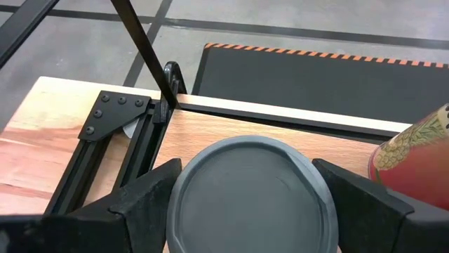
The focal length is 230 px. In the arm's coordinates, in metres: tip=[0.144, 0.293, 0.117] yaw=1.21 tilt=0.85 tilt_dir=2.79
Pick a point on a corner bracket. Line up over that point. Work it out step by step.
Corner bracket: pixel (112, 115)
Going straight down, the gripper lands at: (247, 168)
Gap right in the image ≈ -0.136 m
Gap up in the image ≈ 0.094 m
Image right, in the arm's axes = (cos(yaw), sin(yaw)) = (cos(1.21), sin(1.21)) = (0.353, 0.936)
Image up, in the arm's axes = (-sin(yaw), cos(yaw)) = (-0.936, 0.353)
Move = gap right · image right + gap up · image up = -0.136 · (0.353, 0.936) + 0.094 · (-0.936, 0.353) = (-0.136, -0.094) m
Target = tip + move = (0.144, 0.293) + (-0.136, -0.094) = (0.008, 0.199) m
Distance to move = √((-0.136)² + (-0.094)²) = 0.165 m
Already lined up (within 0.02 m)? 0.165 ≥ 0.02, so no
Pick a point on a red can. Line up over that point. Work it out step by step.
Red can: pixel (414, 158)
Going straight down, the gripper lands at: (247, 168)
Gap right in the image ≈ 0.103 m
Gap up in the image ≈ 0.013 m
Image right, in the arm's axes = (cos(yaw), sin(yaw)) = (cos(1.21), sin(1.21)) = (0.353, 0.936)
Image up, in the arm's axes = (-sin(yaw), cos(yaw)) = (-0.936, 0.353)
Move = gap right · image right + gap up · image up = 0.103 · (0.353, 0.936) + 0.013 · (-0.936, 0.353) = (0.024, 0.101) m
Target = tip + move = (0.144, 0.293) + (0.024, 0.101) = (0.168, 0.394) m
Distance to move = √(0.024² + 0.101²) = 0.104 m
Already lined up (within 0.02 m)? 0.104 ≥ 0.02, so no
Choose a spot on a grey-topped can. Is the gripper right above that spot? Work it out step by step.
Grey-topped can: pixel (253, 193)
Going straight down, the gripper lands at: (247, 168)
Gap right in the image ≈ 0.000 m
Gap up in the image ≈ -0.015 m
Image right, in the arm's axes = (cos(yaw), sin(yaw)) = (cos(1.21), sin(1.21)) = (0.353, 0.936)
Image up, in the arm's axes = (-sin(yaw), cos(yaw)) = (-0.936, 0.353)
Move = gap right · image right + gap up · image up = 0.000 · (0.353, 0.936) + (-0.015) · (-0.936, 0.353) = (0.014, -0.005) m
Target = tip + move = (0.144, 0.293) + (0.014, -0.005) = (0.158, 0.288) m
Distance to move = √(0.014² + (-0.005)²) = 0.015 m
Lined up (within 0.02 m)? 0.015 < 0.02, so yes
